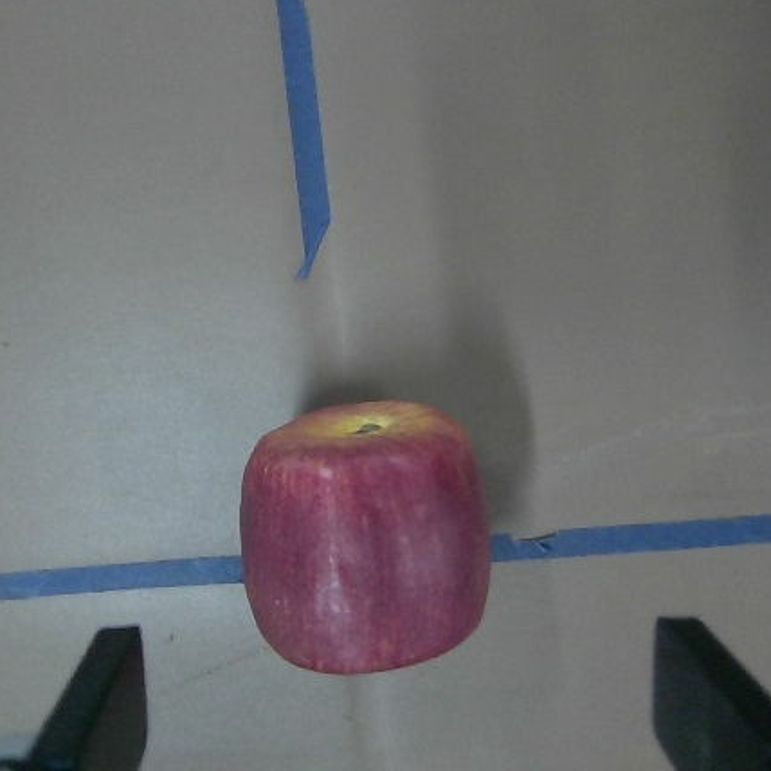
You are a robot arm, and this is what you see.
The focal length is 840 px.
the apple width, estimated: 2.8 inches
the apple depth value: 9.0 inches
